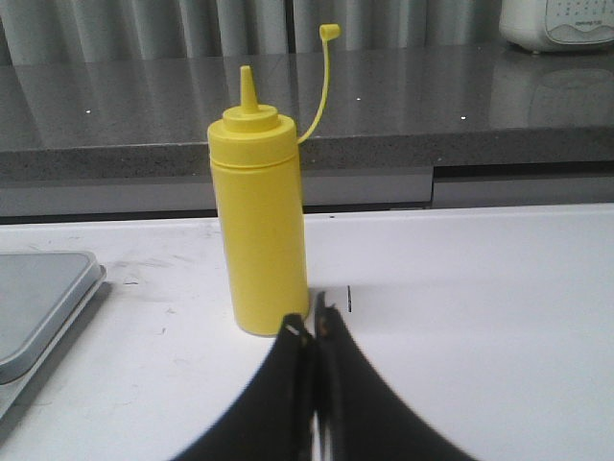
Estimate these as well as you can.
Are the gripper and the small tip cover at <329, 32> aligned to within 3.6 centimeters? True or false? False
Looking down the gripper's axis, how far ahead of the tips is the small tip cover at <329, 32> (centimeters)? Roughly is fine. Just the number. 25
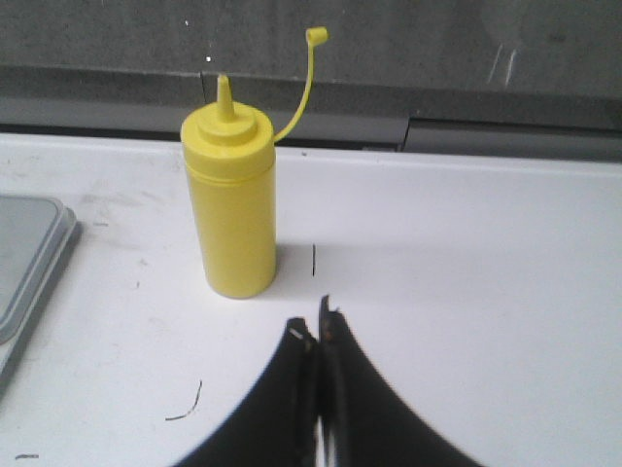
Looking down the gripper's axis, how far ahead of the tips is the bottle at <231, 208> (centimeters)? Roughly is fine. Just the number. 21
